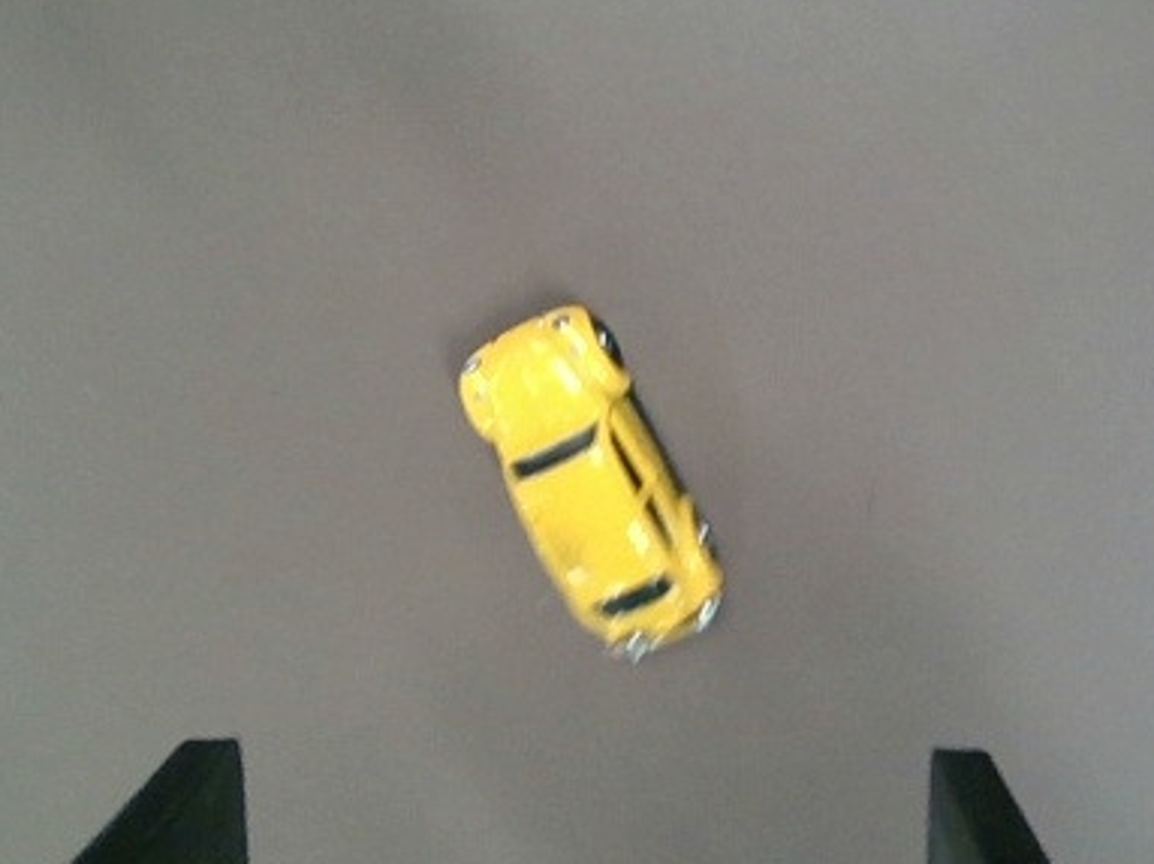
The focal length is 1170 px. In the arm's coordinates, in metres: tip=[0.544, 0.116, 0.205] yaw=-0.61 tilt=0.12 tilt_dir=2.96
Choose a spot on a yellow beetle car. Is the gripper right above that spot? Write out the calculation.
Yellow beetle car: at (622, 540)
Where the gripper would land: (702, 432)
Gap right in the image: about -0.021 m
Gap up in the image: about -0.024 m
Image right, in the arm's axes = (cos(yaw), sin(yaw)) = (cos(-0.61), sin(-0.61)) = (0.820, -0.573)
Image up, in the arm's axes = (-sin(yaw), cos(yaw)) = (0.573, 0.820)
Move = gap right * image right + gap up * image up = -0.021 * (0.820, -0.573) + (-0.024) * (0.573, 0.820) = (-0.031, -0.008) m
Target = tip + move = (0.544, 0.116) + (-0.031, -0.008) = (0.513, 0.108) m
Length of the move = sqrt((-0.031)^2 + (-0.008)^2) = 0.032 m
Lined up (within 0.02 m)? 0.032 >= 0.02, so no
